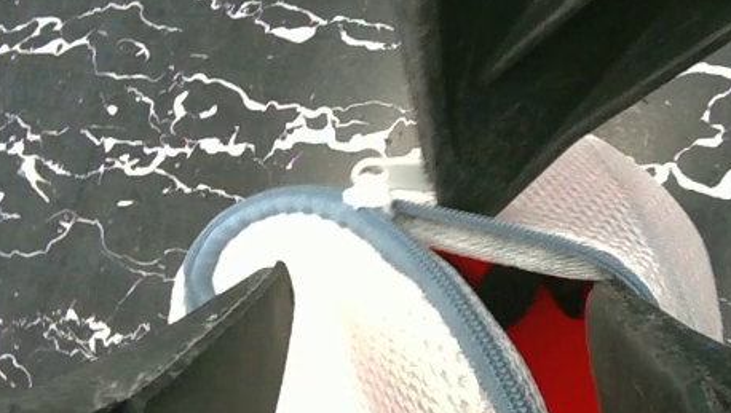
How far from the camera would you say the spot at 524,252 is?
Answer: Approximately 13.9 cm.
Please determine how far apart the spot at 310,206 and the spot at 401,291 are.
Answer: Approximately 3.2 cm.
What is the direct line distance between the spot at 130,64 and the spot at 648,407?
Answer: Approximately 38.3 cm.
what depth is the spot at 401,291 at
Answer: Approximately 12.6 cm.
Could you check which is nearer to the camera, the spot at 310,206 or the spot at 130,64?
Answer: The spot at 310,206.
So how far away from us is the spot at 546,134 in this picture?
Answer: Approximately 12.5 cm.
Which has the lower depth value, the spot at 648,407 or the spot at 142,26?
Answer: The spot at 648,407.
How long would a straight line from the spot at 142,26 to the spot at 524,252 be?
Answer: Approximately 34.5 cm.
